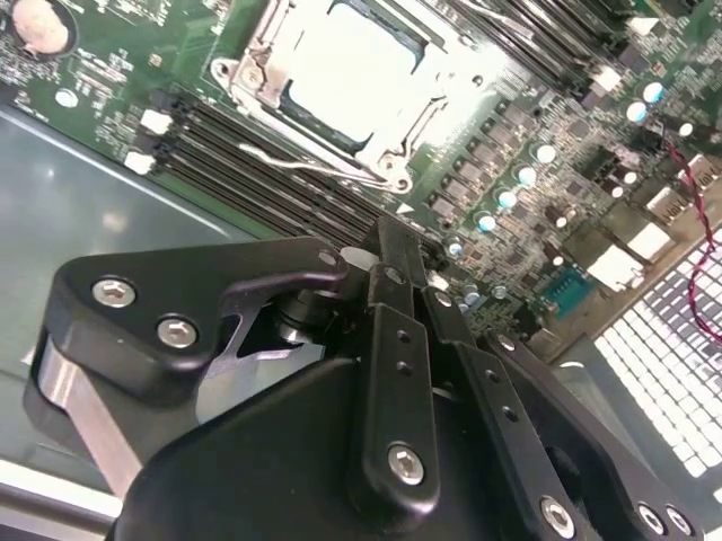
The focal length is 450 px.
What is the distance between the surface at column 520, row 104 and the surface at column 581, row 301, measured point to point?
11.0cm.
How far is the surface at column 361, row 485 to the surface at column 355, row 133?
16.3cm.
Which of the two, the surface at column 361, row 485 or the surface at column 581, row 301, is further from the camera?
The surface at column 581, row 301.
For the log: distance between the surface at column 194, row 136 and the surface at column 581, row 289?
21.0cm.
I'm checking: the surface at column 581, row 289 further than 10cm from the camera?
Yes.
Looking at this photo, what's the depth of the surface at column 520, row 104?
20.2cm.
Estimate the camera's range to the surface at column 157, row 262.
8.4cm.
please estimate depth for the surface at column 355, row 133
19.8cm.
